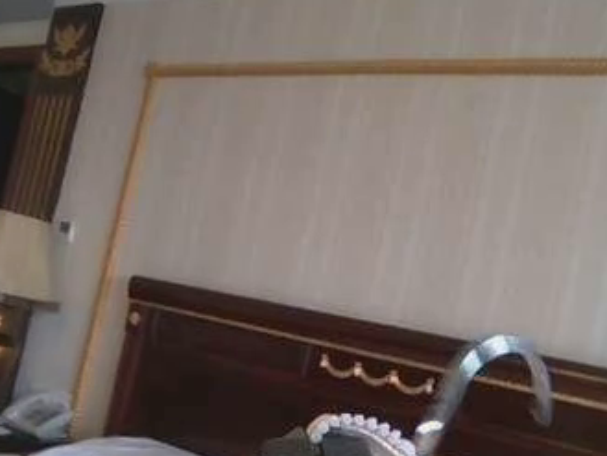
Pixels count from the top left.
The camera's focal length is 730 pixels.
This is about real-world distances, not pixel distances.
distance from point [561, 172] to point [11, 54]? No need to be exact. around 98 in
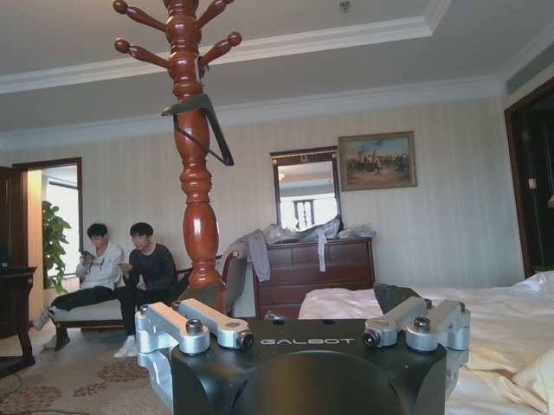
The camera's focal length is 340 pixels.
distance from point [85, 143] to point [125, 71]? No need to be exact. around 61 in
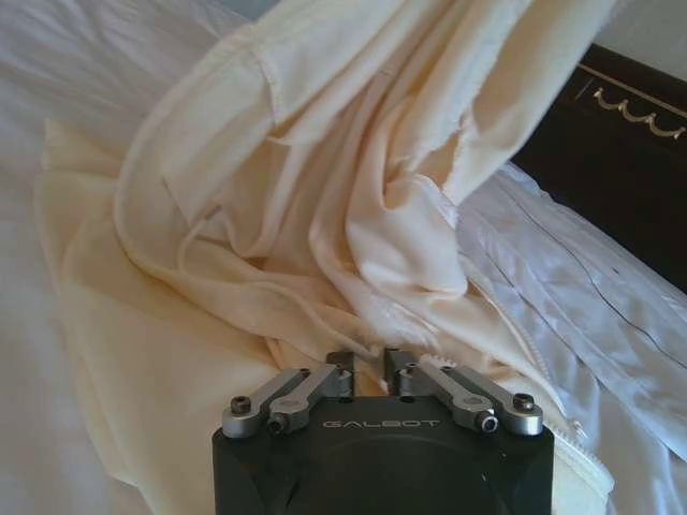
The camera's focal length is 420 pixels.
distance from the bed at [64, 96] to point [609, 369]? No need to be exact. around 25 in
